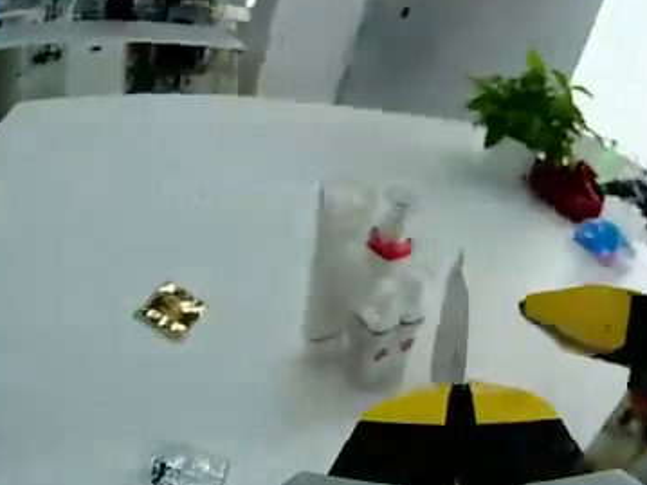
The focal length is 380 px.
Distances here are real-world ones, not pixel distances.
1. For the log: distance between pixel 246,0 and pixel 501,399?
The vector from pixel 246,0 to pixel 501,399 has a length of 5767 millimetres.
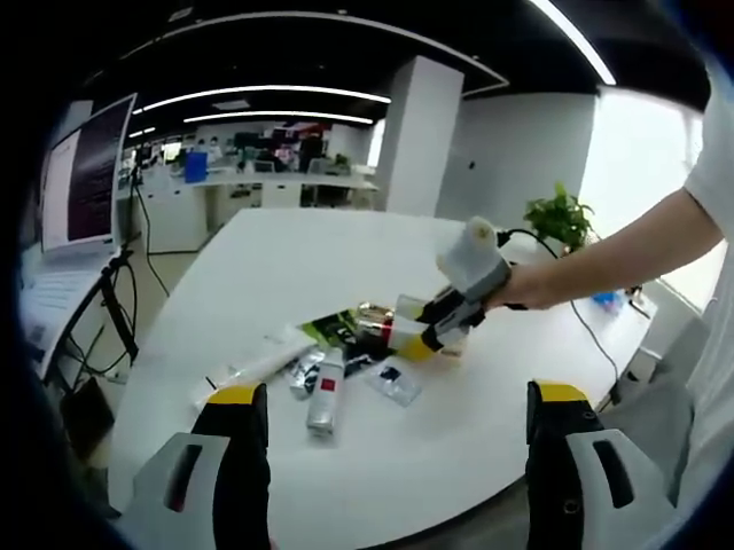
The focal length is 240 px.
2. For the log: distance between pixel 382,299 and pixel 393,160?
The vector from pixel 382,299 to pixel 393,160 has a length of 2539 millimetres.
